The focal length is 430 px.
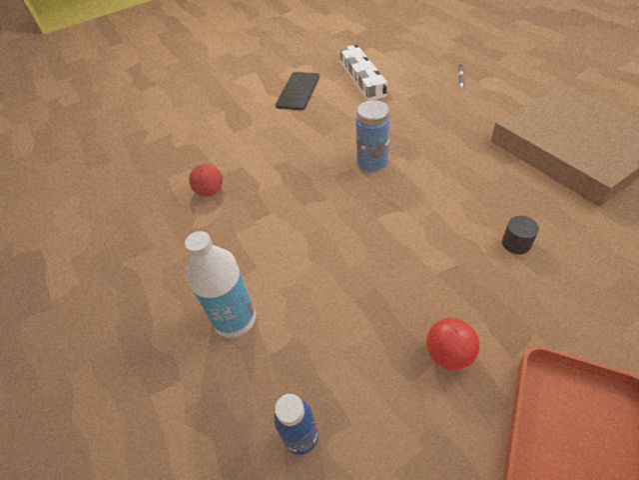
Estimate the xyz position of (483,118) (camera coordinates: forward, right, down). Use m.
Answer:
(0.927, 0.352, -0.260)

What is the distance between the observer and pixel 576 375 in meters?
0.565

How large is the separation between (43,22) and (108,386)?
54.91 inches

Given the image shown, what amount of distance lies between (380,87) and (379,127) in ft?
0.875

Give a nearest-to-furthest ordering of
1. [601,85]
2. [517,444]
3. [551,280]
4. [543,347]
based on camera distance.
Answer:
[517,444], [543,347], [551,280], [601,85]

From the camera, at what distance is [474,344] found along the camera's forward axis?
551mm

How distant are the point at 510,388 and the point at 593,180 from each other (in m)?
0.397

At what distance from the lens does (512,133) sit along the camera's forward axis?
821mm

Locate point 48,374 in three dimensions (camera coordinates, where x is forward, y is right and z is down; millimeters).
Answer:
(636, -398, 197)

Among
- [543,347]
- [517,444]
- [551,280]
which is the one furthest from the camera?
[551,280]

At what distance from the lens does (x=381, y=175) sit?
0.843 metres

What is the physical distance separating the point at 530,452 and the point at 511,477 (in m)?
0.052

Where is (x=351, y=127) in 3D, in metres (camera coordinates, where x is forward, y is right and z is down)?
(0.948, 0.071, -0.246)

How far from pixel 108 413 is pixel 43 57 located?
3.892 ft

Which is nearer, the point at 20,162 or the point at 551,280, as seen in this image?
the point at 551,280

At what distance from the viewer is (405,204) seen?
78.9cm

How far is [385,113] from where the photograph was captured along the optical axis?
0.761 meters

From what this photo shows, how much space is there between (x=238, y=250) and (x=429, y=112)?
1.736 ft

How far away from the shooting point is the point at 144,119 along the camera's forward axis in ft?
3.413

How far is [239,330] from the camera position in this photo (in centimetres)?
63.8

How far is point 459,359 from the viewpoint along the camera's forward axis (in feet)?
1.793

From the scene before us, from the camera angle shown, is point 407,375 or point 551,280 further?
point 551,280

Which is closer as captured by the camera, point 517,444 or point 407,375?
point 517,444
